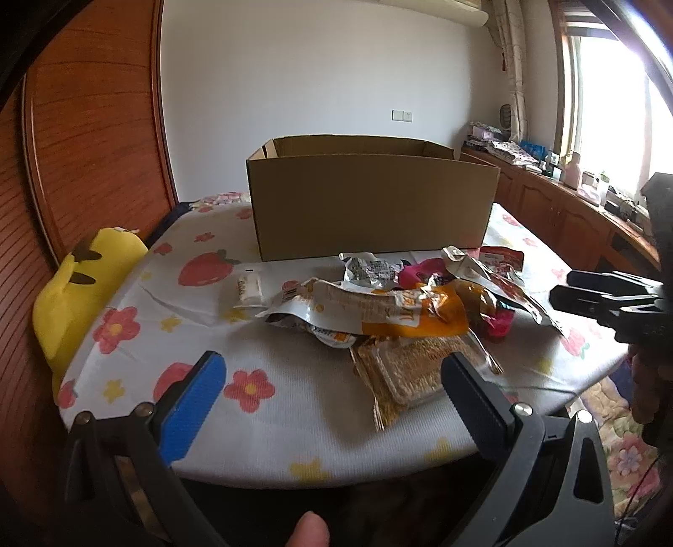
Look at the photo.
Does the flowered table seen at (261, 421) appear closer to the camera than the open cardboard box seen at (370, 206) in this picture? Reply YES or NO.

YES

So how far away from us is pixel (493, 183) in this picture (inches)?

10.6 in

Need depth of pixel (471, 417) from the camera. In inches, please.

2.9 in

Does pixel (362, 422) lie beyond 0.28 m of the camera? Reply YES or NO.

NO

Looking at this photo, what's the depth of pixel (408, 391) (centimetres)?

14.8 cm

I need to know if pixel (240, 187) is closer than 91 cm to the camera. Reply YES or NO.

NO

